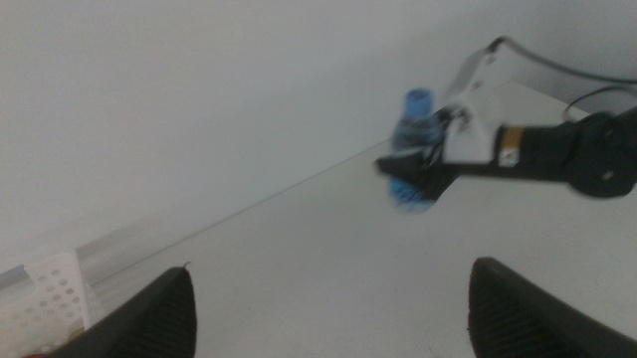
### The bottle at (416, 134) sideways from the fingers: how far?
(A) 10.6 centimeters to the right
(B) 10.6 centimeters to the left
A

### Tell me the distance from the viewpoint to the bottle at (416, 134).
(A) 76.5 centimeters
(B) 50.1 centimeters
B

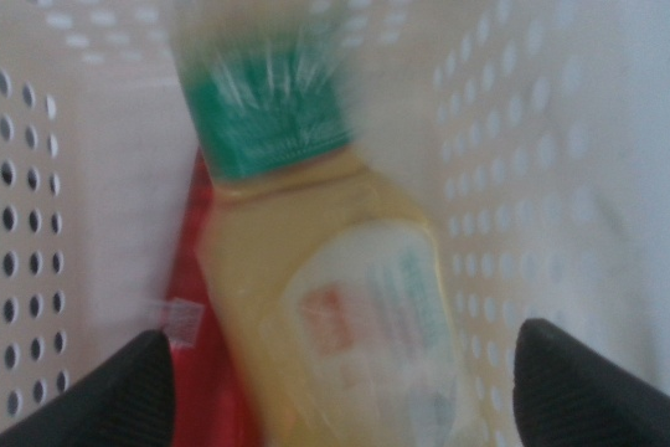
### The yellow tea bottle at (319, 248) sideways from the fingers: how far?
0.6 centimeters to the left

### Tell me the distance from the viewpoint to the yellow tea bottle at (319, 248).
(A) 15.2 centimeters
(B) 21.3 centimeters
B

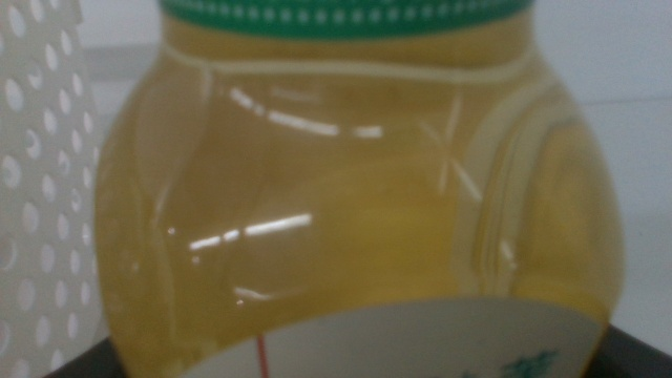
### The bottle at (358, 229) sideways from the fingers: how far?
0.8 centimeters to the right

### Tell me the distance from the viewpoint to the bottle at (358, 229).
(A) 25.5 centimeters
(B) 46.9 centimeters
A

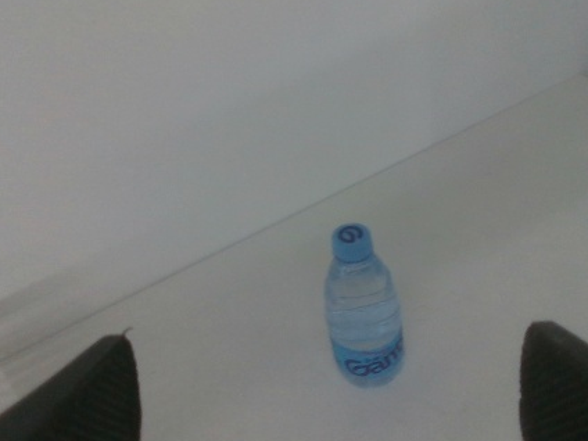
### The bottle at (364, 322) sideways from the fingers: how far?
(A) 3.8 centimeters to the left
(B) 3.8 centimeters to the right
B

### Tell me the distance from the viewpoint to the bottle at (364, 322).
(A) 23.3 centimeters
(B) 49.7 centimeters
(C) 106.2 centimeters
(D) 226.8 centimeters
B

